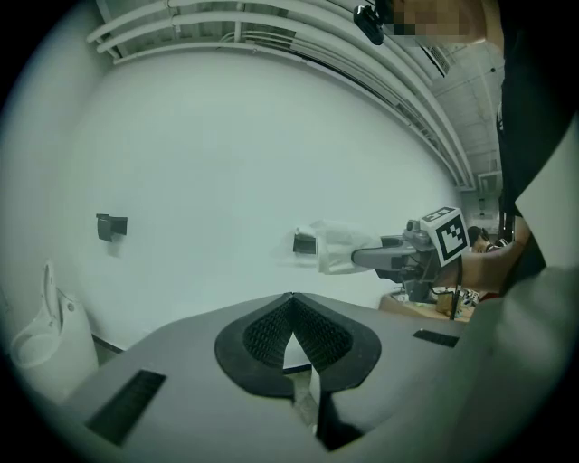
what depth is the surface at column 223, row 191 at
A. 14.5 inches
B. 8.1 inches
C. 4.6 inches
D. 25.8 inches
D. 25.8 inches
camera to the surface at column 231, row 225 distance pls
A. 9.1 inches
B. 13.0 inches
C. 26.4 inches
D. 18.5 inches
C. 26.4 inches
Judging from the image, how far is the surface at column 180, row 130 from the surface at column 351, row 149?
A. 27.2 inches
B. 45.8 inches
B. 45.8 inches
